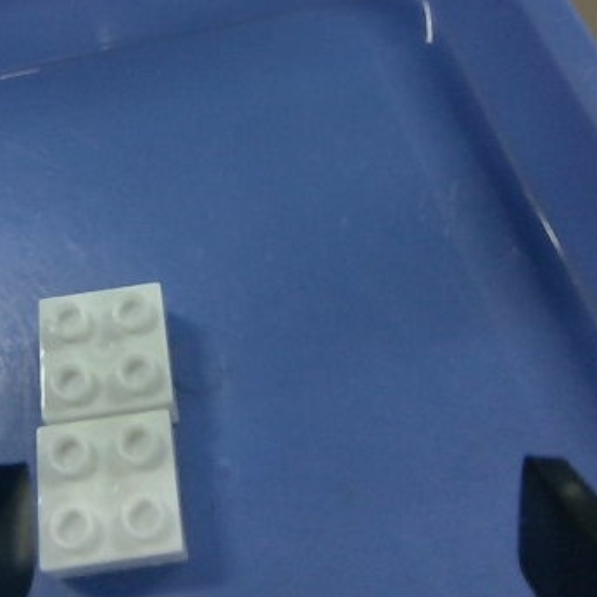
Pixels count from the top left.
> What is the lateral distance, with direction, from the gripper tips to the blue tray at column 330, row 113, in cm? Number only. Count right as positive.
2.6
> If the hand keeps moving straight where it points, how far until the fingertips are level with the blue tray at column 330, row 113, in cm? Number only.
10.4
